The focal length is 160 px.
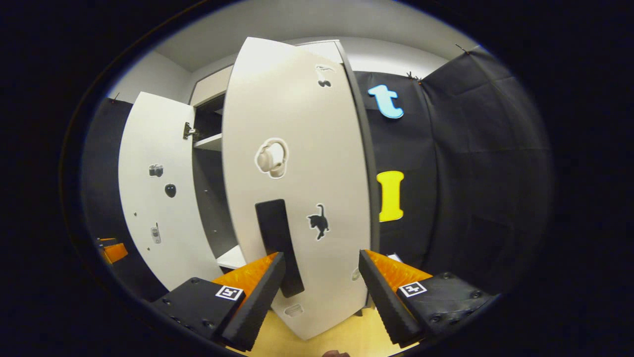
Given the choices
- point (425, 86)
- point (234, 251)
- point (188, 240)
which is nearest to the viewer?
point (188, 240)

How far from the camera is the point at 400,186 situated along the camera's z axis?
0.83 m

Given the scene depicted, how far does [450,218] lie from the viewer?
2.288 ft

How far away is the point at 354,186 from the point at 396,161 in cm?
66.6

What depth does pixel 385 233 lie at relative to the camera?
0.86 m

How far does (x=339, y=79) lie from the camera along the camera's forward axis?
0.29m

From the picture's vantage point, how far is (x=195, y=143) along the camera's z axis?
0.39 m

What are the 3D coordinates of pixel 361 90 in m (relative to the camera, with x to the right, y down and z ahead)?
(0.273, -0.652, 0.820)

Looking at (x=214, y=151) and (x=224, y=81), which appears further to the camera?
(x=214, y=151)

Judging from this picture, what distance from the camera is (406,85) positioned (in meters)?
0.81

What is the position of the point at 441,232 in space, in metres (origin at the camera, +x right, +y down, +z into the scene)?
(0.800, 0.367, 0.756)

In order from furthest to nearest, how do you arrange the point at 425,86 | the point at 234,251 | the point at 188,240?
the point at 425,86 → the point at 234,251 → the point at 188,240

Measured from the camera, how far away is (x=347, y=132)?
0.29 m

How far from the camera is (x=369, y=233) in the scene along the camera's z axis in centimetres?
32.1

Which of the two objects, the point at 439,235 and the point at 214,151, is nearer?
the point at 214,151

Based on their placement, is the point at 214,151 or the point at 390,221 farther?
the point at 390,221

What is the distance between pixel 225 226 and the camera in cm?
51.0

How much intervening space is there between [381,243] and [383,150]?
63.6cm

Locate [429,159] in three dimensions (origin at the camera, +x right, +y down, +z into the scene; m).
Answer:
(0.700, -0.160, 0.810)

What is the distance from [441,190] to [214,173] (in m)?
1.20

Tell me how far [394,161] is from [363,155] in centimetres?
61.9

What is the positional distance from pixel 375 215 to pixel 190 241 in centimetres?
50.1

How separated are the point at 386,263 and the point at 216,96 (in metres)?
0.58
